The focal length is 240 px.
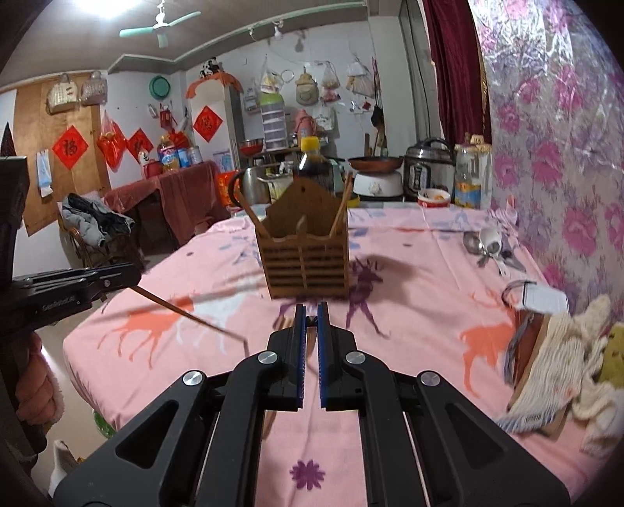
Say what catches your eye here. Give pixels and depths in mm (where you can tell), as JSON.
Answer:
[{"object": "slatted wooden utensil holder", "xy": [308, 269], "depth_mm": 394}, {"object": "knitted cloth", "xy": [558, 358]}]

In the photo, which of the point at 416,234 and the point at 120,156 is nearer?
the point at 416,234

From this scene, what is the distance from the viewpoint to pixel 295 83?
2.179 metres

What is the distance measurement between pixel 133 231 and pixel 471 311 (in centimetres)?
255.6

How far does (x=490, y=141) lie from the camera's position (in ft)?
1.798

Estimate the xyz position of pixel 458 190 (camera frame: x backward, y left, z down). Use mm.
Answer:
(-721, -520, -210)

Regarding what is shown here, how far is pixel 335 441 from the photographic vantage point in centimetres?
18.2

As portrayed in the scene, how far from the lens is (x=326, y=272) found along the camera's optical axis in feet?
1.275

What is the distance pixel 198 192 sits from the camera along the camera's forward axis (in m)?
1.965

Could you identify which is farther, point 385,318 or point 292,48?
point 292,48

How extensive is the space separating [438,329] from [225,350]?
12.16 inches

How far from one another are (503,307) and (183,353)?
0.516m

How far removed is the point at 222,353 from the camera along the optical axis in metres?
0.308

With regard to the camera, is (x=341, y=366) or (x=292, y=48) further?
(x=292, y=48)

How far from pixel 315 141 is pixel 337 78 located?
234.2 centimetres

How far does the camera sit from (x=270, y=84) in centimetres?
222.2

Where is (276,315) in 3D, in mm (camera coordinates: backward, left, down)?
(-379, 58, 108)

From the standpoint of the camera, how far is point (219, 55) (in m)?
2.136
